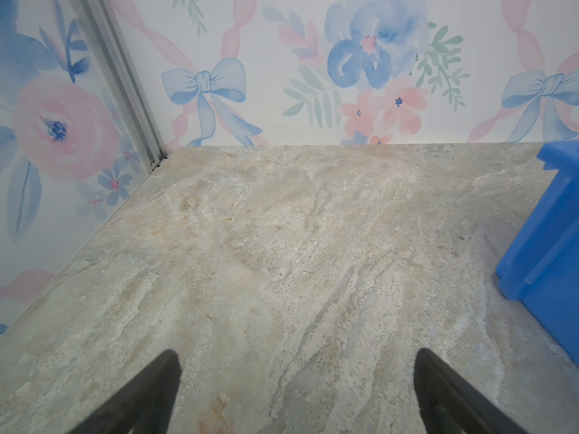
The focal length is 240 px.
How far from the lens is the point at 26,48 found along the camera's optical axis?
29.2cm

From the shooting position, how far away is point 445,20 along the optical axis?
35.1 centimetres

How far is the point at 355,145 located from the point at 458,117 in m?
0.19

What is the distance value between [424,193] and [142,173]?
49.3 centimetres

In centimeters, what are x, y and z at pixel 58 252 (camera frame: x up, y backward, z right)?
(-4.3, -32.4, -29.7)

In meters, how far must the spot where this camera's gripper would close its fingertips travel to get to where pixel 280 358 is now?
0.10

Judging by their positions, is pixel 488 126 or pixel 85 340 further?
pixel 488 126

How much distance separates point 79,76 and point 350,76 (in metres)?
0.40

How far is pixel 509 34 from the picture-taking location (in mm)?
353

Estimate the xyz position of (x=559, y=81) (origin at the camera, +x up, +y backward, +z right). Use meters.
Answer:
(0.204, -0.380, 0.436)

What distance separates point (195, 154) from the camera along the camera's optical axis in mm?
442

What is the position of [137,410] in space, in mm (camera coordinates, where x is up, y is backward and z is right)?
(-51, -70, -43)

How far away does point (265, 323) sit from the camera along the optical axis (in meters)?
0.20

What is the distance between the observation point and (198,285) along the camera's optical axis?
23.5 centimetres

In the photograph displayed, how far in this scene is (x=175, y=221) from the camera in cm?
30.9

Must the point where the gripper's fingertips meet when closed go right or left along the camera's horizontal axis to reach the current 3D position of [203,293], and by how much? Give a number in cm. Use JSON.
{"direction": "left", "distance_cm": 8.1}

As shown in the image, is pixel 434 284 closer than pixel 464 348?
No

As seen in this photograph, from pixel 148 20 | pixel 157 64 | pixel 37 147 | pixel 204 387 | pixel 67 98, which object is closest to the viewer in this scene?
pixel 204 387

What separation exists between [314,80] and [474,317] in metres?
0.38

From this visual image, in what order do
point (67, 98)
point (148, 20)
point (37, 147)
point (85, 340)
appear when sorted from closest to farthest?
point (85, 340), point (37, 147), point (67, 98), point (148, 20)

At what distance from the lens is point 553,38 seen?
35.1 cm

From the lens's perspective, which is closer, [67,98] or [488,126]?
[67,98]

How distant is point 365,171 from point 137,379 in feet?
1.15

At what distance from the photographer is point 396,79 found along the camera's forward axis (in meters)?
0.40

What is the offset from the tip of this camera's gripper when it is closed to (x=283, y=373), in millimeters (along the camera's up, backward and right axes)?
(-52, -79, -6)

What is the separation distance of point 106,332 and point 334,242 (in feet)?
0.72

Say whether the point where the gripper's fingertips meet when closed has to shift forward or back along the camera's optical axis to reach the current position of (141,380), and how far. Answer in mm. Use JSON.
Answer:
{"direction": "back", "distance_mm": 18}
